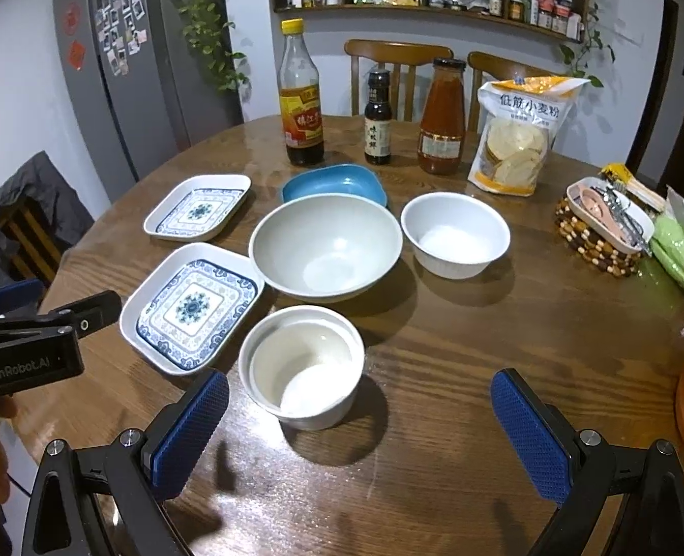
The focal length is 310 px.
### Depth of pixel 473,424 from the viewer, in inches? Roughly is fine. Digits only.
9

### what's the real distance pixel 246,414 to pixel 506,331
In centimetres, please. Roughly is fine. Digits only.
25

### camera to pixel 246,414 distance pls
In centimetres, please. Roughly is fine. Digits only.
23

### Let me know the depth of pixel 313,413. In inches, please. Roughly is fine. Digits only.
7

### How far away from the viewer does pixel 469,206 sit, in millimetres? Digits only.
336

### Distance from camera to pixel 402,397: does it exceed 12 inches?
No

